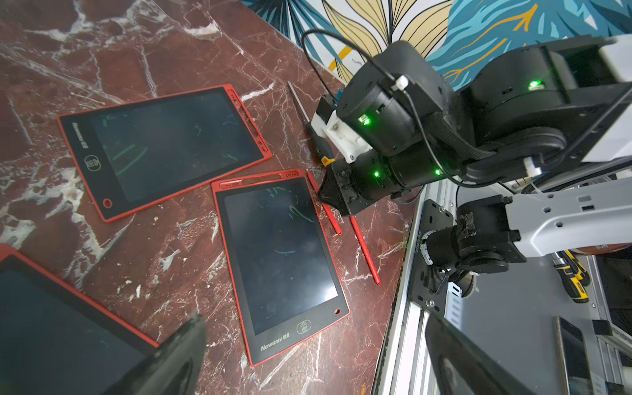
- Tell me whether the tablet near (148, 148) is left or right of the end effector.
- Left
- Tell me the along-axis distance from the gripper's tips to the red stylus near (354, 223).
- 10.0 inches
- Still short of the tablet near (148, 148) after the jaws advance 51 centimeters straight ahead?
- No
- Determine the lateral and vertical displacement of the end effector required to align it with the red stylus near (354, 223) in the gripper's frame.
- Right by 2.6 inches, then down by 4.7 inches
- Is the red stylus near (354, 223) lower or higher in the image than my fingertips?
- Higher
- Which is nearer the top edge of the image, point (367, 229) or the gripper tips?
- Point (367, 229)
